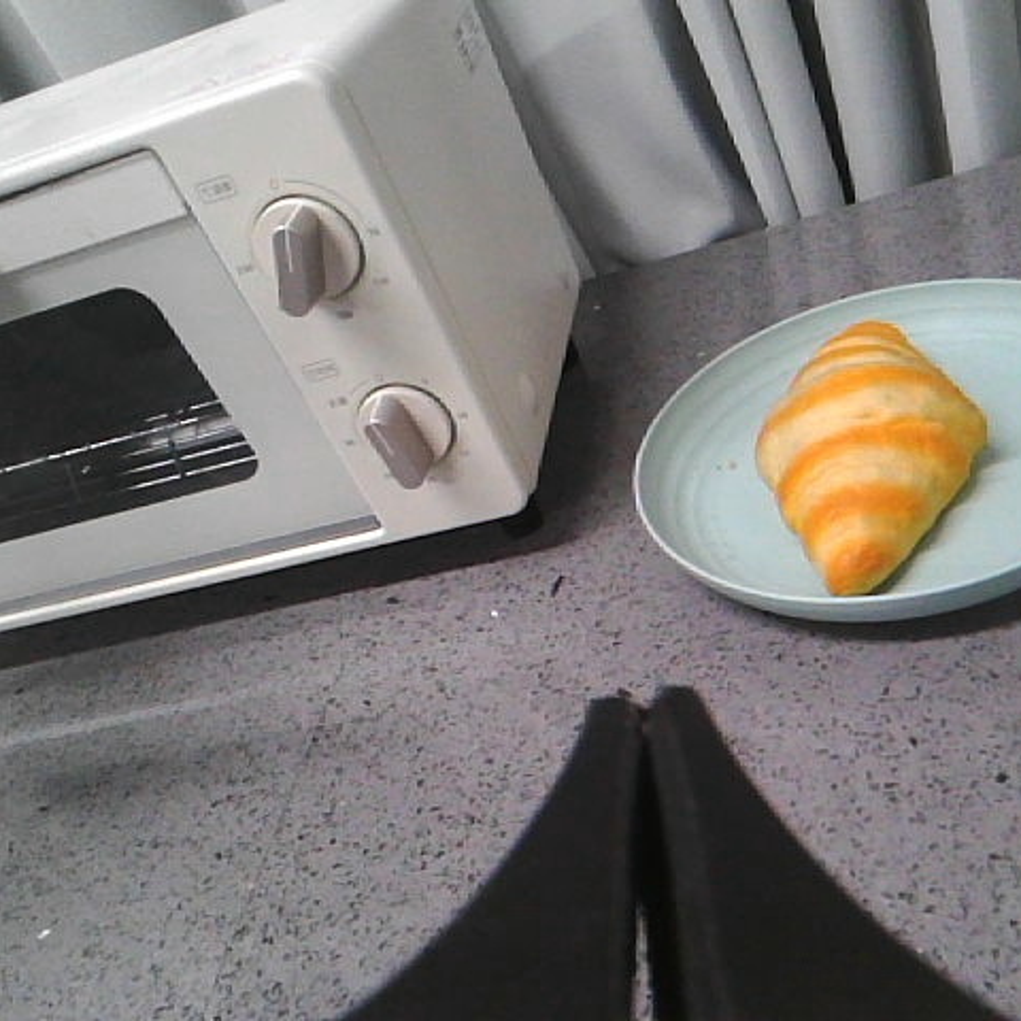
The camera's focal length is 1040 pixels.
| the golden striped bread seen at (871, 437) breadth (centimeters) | 8 |
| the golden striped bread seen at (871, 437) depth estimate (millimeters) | 355 |
